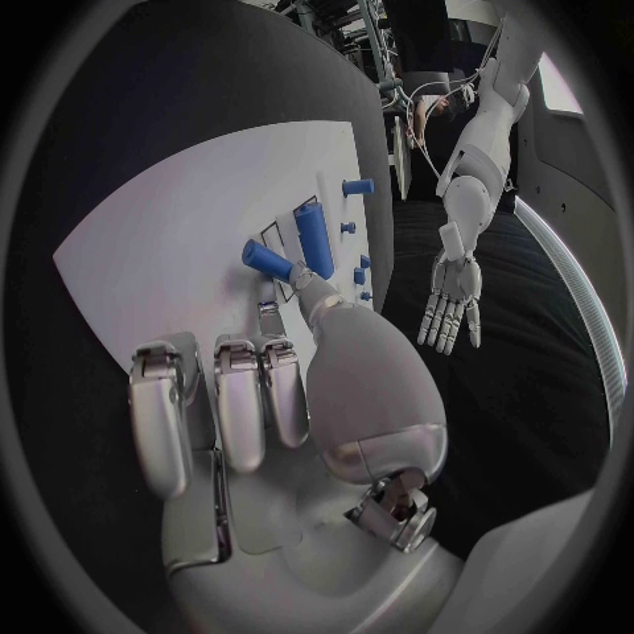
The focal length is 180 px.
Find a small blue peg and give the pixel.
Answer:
(266, 258)

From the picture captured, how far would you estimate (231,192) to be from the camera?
109mm

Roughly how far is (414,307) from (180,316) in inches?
43.99

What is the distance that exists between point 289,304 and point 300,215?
0.230ft

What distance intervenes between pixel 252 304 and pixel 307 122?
18.0cm

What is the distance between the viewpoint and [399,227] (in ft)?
5.427

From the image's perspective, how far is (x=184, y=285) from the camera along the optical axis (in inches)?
3.62

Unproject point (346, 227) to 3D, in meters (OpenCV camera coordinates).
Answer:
(0.048, -0.099, 0.232)

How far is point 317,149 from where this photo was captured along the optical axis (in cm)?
17.9

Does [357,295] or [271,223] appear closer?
[271,223]

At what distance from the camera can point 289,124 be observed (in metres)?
0.140

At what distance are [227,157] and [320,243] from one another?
0.317ft

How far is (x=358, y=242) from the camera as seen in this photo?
0.311 meters

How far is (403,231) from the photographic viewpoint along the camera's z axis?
5.218 ft

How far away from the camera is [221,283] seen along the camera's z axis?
0.373 ft

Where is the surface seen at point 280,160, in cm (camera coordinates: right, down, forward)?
(-2.9, -11.6, 13.9)

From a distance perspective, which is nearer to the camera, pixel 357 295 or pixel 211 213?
pixel 211 213

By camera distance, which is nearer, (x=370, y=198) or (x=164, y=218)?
(x=164, y=218)
